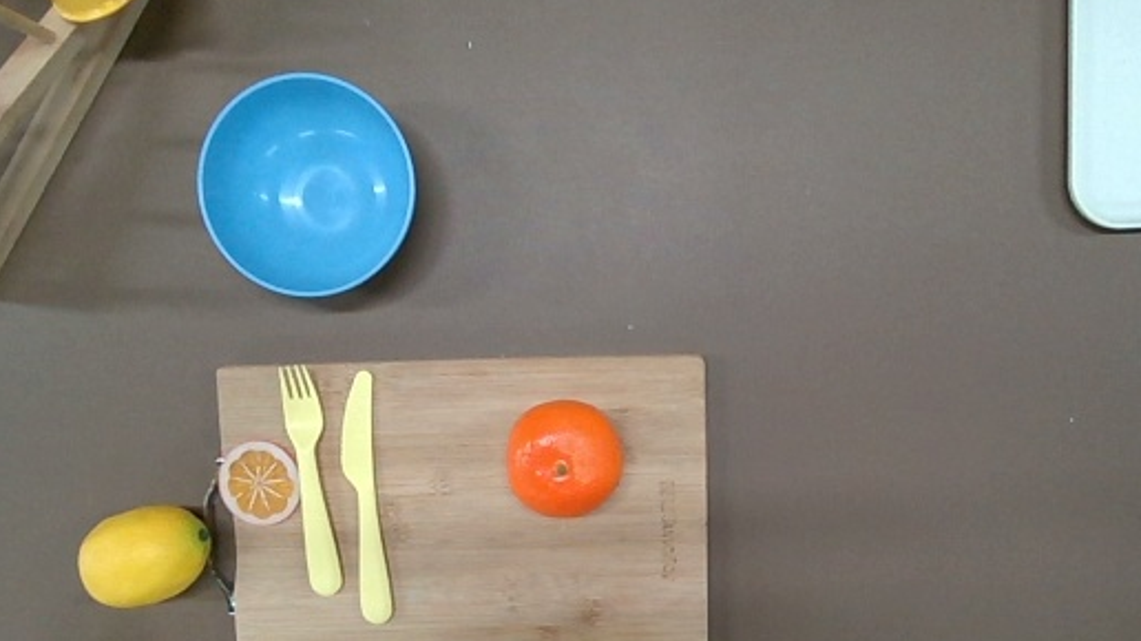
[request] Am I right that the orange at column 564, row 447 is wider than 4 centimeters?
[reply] yes
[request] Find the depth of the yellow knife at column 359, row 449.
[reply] Looks like 58 centimeters.
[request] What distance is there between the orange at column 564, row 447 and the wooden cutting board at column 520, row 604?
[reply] Straight line: 13 centimeters.
